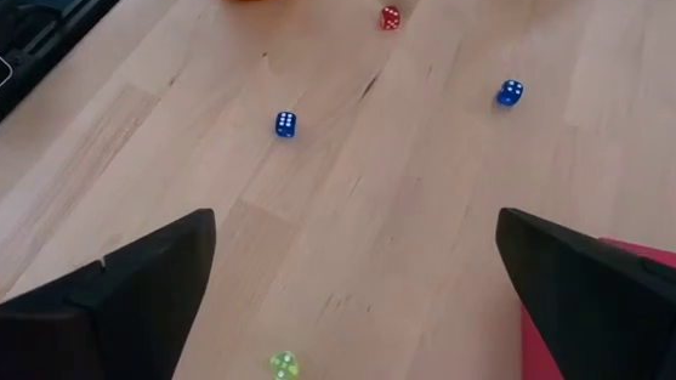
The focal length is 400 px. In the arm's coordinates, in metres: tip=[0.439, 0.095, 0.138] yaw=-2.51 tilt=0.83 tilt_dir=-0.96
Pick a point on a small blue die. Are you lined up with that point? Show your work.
Small blue die: pixel (287, 118)
Going straight down, the gripper lands at: (336, 299)
Offset right in the image ≈ -0.035 m
Offset up in the image ≈ 0.120 m
Image right, in the arm's axes = (cos(yaw), sin(yaw)) = (cos(-2.51), sin(-2.51)) = (-0.807, -0.590)
Image up, in the arm's axes = (-sin(yaw), cos(yaw)) = (0.590, -0.807)
Move = offset right × image right + offset up × image up = -0.035 × (-0.807, -0.590) + 0.120 × (0.590, -0.807) = (0.099, -0.076) m
Target = tip + move = (0.439, 0.095) + (0.099, -0.076) = (0.538, 0.019) m
Distance to move = √(0.099² + (-0.076)²) = 0.125 m
Lined up (within 0.02 m)? 0.125 ≥ 0.02, so no
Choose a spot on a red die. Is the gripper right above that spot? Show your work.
Red die: pixel (390, 15)
Going straight down, the gripper lands at: (336, 299)
Offset right in the image ≈ 0.047 m
Offset up in the image ≈ 0.225 m
Image right, in the arm's axes = (cos(yaw), sin(yaw)) = (cos(-2.51), sin(-2.51)) = (-0.807, -0.590)
Image up, in the arm's axes = (-sin(yaw), cos(yaw)) = (0.590, -0.807)
Move = offset right × image right + offset up × image up = 0.047 × (-0.807, -0.590) + 0.225 × (0.590, -0.807) = (0.095, -0.209) m
Target = tip + move = (0.439, 0.095) + (0.095, -0.209) = (0.534, -0.114) m
Distance to move = √(0.095² + (-0.209)²) = 0.230 m
Lined up (within 0.02 m)? 0.230 ≥ 0.02, so no
